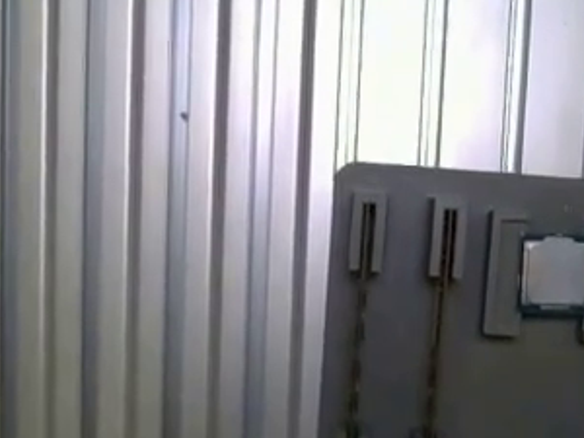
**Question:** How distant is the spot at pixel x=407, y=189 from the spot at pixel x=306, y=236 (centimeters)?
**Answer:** ~5.3 cm

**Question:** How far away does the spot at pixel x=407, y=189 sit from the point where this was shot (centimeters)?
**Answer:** ~35.7 cm

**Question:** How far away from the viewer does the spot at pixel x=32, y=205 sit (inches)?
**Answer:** ~14.8 in

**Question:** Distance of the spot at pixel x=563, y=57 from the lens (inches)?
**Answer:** ~14.2 in

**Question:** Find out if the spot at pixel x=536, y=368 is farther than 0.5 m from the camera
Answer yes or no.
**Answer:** no

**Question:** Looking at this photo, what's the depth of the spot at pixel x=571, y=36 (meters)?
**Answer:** ~0.360 m

